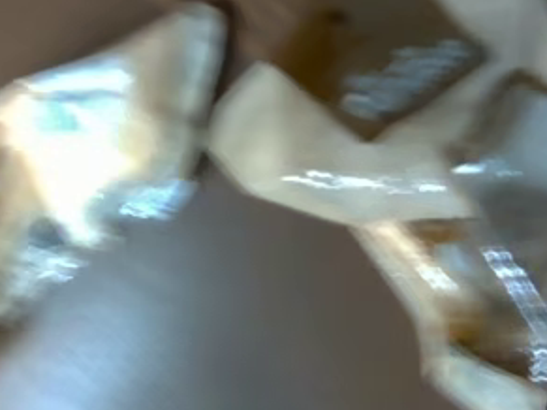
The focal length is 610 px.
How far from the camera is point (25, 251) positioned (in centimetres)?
27.1

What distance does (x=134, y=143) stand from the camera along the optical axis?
0.765ft

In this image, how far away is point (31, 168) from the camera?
24.5 cm

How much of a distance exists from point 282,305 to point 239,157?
2.94 inches

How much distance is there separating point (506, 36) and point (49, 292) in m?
0.230

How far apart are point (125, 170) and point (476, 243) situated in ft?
0.471

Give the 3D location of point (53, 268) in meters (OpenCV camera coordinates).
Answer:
(-0.104, 0.030, 0.278)

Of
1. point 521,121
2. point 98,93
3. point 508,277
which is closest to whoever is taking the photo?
point 98,93

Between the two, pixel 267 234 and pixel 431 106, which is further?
pixel 267 234

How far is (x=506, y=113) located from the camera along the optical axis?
260 millimetres

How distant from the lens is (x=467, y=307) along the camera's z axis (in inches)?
10.60

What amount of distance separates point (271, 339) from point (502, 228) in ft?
0.358

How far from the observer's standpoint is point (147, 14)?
277 mm

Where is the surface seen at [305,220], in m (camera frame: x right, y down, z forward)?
(0.013, 0.007, 0.283)

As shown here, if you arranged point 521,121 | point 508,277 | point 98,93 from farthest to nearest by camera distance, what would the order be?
point 521,121 > point 508,277 > point 98,93

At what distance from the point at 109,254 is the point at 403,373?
144 mm

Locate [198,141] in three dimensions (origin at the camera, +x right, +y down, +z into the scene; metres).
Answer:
(-0.035, -0.029, 0.280)

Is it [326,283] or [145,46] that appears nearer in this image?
[145,46]

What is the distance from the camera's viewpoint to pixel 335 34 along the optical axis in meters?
0.255

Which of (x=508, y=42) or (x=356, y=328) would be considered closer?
(x=508, y=42)

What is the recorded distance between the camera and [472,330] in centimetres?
26.0

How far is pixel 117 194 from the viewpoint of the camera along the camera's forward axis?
0.257m

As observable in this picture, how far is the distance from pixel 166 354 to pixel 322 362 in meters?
0.072
